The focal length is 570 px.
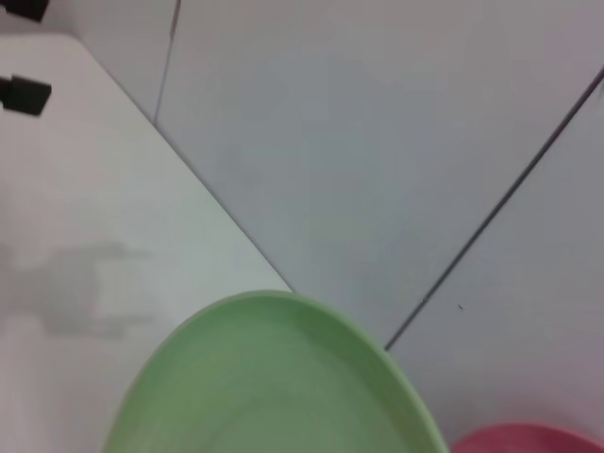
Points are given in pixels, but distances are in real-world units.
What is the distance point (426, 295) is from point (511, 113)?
0.166 metres

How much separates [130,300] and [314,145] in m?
0.216

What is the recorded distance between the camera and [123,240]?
1.841 feet

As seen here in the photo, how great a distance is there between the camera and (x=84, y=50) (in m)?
0.780

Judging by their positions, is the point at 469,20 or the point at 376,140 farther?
the point at 376,140

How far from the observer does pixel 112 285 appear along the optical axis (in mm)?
518

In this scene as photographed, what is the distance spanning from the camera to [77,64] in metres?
0.752

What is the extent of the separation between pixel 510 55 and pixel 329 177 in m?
0.194

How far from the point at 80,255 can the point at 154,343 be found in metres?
0.114

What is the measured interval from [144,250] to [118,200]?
2.85 inches

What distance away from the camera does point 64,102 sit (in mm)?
686

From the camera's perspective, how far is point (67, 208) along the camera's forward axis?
1.859 ft

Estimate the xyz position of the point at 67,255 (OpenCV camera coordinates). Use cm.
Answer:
(-21.9, 2.5, 52.4)

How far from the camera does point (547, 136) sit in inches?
14.65

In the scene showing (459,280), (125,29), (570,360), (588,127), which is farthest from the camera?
(125,29)

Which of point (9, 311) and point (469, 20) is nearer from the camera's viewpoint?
point (469, 20)

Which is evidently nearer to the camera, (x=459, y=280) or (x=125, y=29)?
(x=459, y=280)

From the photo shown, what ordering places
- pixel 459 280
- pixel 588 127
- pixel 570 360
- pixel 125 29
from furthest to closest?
pixel 125 29 → pixel 459 280 → pixel 570 360 → pixel 588 127

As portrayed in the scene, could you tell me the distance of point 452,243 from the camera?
0.444 metres

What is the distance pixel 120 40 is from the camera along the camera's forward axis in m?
0.719

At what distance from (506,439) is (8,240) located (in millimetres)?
440

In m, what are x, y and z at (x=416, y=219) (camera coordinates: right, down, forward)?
(0.088, -0.007, 0.462)

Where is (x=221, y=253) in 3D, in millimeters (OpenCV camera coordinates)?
(-91, 27, 596)
